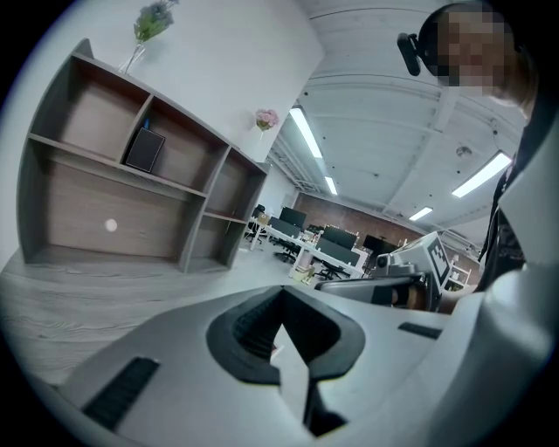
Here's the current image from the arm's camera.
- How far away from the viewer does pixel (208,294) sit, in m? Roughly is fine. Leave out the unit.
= 0.4
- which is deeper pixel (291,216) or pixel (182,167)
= pixel (291,216)
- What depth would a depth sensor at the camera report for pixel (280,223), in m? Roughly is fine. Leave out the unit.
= 2.7
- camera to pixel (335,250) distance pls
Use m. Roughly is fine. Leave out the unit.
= 2.1
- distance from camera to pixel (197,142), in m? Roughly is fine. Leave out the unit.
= 0.4
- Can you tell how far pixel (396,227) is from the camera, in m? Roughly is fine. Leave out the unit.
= 3.3
